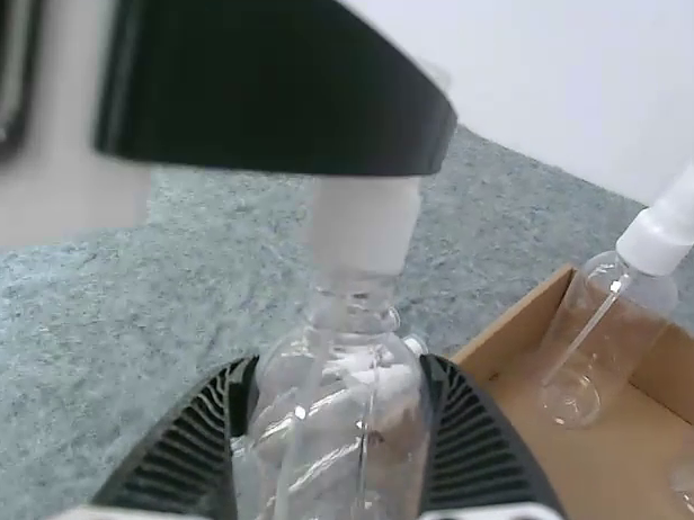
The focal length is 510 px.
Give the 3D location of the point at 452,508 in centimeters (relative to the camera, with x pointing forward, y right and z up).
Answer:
(7.9, 1.6, -3.9)

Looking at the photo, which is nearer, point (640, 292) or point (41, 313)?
point (640, 292)

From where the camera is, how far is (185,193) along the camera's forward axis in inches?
16.88

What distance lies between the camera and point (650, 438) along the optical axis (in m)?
0.274

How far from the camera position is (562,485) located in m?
0.252

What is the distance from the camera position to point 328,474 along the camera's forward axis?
0.112 m

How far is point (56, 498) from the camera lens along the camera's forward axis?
23.7 centimetres

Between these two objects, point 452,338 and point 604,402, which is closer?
point 604,402

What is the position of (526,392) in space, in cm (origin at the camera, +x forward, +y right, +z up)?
(29.1, 10.4, -7.7)

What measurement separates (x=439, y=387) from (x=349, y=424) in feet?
0.070

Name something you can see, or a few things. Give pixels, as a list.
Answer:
- clear bottle [337,415]

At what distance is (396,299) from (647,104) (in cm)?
27.8

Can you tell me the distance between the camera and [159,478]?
0.082 meters

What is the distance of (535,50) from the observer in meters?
0.462

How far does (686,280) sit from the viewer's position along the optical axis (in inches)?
14.93

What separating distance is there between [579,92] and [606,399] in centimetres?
29.5

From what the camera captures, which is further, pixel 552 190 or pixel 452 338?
pixel 552 190
